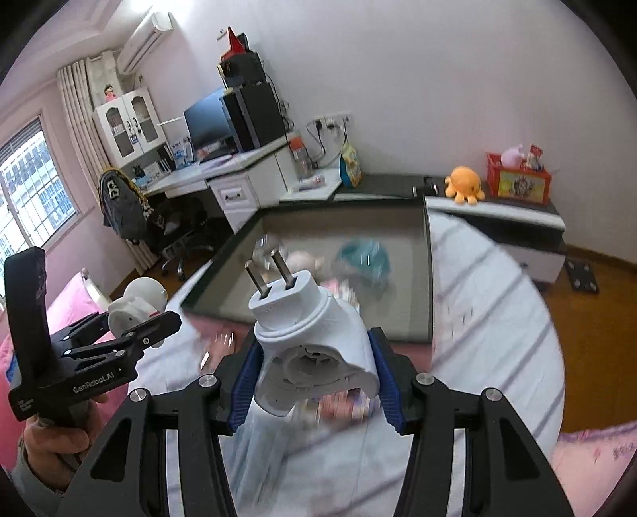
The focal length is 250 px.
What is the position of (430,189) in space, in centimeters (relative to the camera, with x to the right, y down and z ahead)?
(53.5, -38.2, 98.9)

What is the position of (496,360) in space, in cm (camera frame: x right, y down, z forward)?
(17.1, 8.3, 17.3)

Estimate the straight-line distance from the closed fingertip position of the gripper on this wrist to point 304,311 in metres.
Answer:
0.044

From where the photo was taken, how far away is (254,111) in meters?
1.071

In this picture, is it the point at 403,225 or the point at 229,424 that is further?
the point at 403,225

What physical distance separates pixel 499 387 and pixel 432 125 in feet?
4.193

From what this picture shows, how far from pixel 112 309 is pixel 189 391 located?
0.144 meters

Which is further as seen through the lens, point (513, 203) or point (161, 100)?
point (161, 100)

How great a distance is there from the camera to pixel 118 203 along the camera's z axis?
1.234 metres

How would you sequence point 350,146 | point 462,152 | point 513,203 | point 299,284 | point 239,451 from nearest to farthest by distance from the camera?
1. point 299,284
2. point 239,451
3. point 513,203
4. point 462,152
5. point 350,146

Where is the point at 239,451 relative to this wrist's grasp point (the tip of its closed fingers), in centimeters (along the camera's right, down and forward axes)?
(-6.0, 10.5, 2.1)

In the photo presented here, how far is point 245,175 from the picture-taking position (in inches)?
42.71

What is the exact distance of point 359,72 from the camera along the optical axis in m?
0.948

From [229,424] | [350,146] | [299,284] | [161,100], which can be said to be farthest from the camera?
[161,100]

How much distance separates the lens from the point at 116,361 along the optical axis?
10.3 centimetres

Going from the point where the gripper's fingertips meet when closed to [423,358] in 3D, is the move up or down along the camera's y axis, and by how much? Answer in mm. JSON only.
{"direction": "down", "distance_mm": 33}

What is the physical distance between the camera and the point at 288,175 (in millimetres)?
1350

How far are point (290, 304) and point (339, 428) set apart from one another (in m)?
0.154

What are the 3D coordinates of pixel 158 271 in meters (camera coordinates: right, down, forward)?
(-1.507, -0.011, 2.037)

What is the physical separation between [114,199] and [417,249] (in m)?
1.811

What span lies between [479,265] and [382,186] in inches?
40.60

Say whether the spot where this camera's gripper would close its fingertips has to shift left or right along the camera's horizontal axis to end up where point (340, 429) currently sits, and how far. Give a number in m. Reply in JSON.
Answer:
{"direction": "right", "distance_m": 0.022}

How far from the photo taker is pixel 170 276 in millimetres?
1886

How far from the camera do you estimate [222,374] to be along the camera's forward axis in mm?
79

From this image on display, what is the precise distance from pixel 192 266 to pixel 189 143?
3.616 feet

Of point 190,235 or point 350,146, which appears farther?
point 190,235

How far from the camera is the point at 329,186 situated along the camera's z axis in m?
1.244
